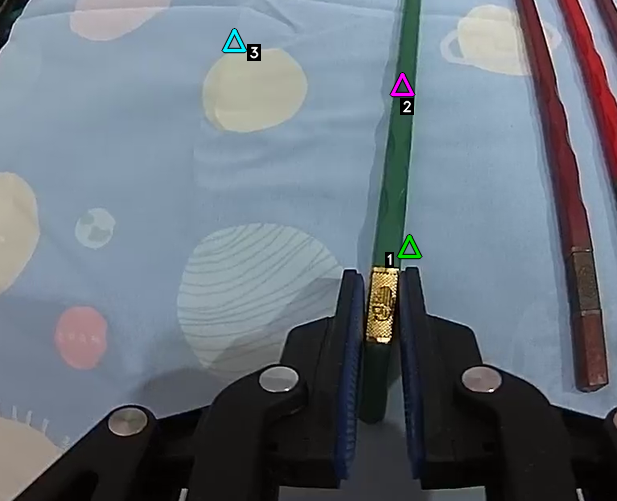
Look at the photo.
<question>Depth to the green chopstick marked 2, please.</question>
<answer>14.9 cm.</answer>
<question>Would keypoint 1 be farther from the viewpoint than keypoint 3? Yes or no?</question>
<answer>No.</answer>
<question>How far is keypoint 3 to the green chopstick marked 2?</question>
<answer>6.3 cm.</answer>
